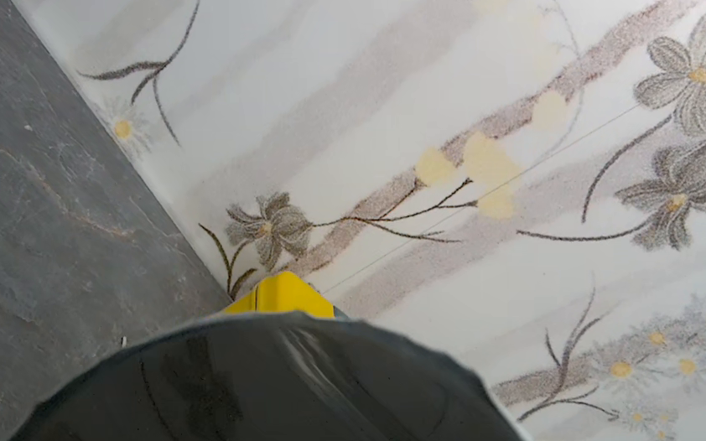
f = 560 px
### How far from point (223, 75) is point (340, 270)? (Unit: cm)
24.2

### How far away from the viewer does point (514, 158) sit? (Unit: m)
0.579

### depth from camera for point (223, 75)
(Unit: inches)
22.7

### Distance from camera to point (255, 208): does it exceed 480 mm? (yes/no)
Yes.

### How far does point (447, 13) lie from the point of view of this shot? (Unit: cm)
53.3

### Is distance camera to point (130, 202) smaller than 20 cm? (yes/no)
No.

